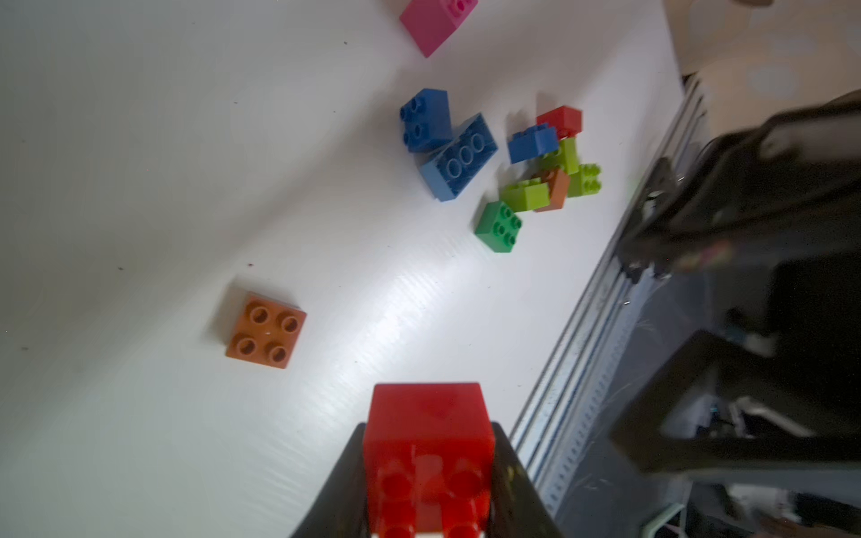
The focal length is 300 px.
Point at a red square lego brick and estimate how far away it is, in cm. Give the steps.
Position in the image: (428, 434)
Opposite edges: (364, 460), (492, 460)
Apparent size = 492 - 364 = 128 px
Real size ≈ 3.1 cm
Distance from the camera = focal length · real size / apparent size = 300 · 3.1 / 128 = 7.3 cm
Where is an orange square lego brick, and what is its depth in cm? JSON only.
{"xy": [267, 327], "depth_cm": 16.5}
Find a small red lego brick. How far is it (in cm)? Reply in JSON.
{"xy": [563, 118], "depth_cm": 28.0}
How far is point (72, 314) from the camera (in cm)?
13.7
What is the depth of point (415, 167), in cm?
23.1
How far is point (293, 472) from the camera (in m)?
0.193
